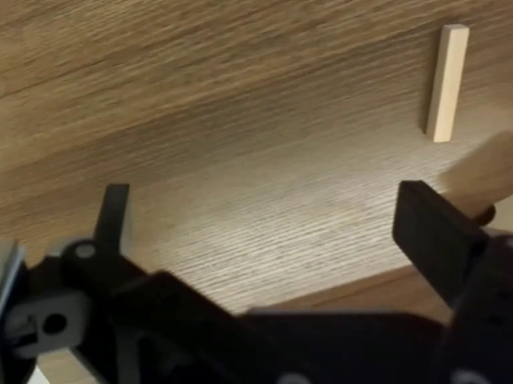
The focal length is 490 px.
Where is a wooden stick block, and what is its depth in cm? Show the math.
Pixel: (448, 83)
Opposite edges: (436, 142), (456, 24)
Apparent size = √((456 - 436)² + (142 - 24)²) = 120 px
Actual size ≈ 7.1 cm
Depth = focal length × actual size / apparent size = 490 × 7.1 / 120 = 29.0 cm
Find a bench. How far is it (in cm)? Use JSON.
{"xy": [155, 71], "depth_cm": 28.6}
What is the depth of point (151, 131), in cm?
30.4
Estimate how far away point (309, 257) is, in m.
0.351
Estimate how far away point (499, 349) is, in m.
0.075
